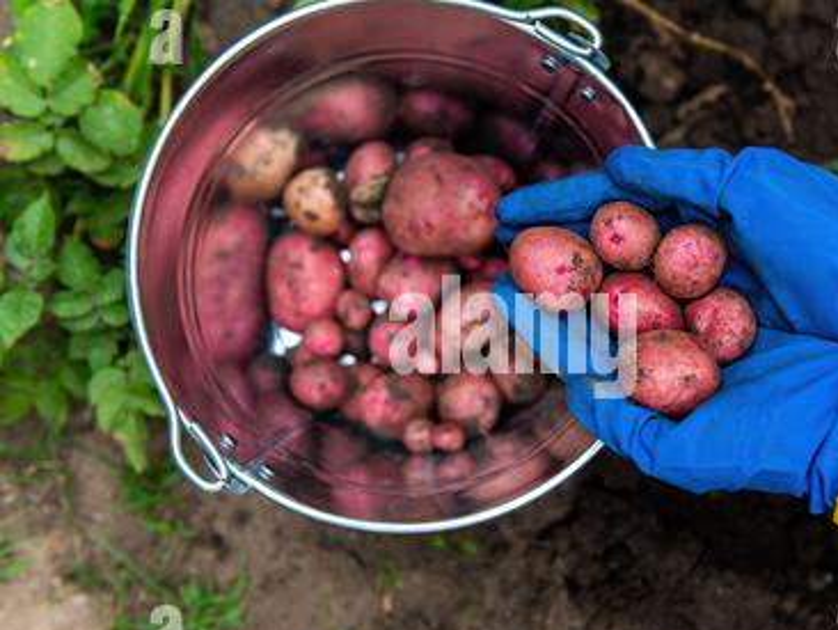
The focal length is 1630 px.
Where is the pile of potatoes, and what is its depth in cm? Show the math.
Pixel: (372, 253)
Edge pixels: (353, 74), (394, 441)
Size in pixels = sqrt((394 - 353)^2 + (441 - 74)^2) = 369 px
Actual size: about 24.4 cm
Depth = focal length * actual size / size in pixels = 1630 * 24.4 / 369 = 107.8 cm
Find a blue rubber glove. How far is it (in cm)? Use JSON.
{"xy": [752, 408], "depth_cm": 91.4}
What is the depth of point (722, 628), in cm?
113.9
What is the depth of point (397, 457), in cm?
107.5
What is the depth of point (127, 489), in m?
1.14
